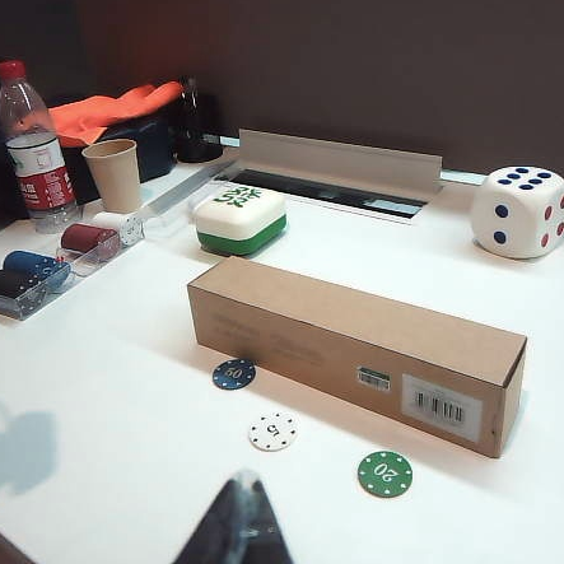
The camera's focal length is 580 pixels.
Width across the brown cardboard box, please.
About 8.8 centimeters.
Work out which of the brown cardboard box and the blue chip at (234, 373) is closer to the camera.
The brown cardboard box is closest.
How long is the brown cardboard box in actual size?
29.0 centimeters, roughly.
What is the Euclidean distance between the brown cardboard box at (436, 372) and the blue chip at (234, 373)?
I get 18.8 centimeters.
